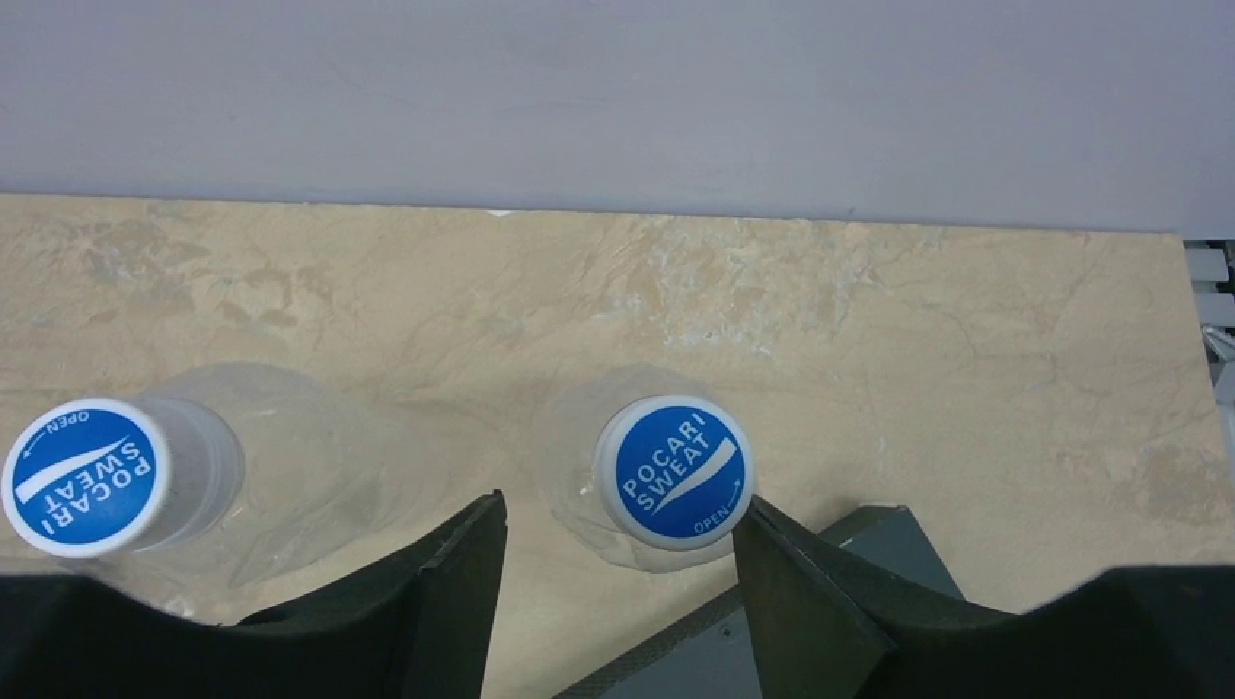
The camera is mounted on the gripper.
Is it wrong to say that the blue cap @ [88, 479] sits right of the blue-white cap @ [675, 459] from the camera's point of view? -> Yes
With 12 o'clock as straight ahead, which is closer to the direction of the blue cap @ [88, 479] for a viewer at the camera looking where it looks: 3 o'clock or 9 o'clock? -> 9 o'clock
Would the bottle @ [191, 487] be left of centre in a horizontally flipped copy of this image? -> No
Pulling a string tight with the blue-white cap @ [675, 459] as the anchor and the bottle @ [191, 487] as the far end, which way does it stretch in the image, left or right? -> Left
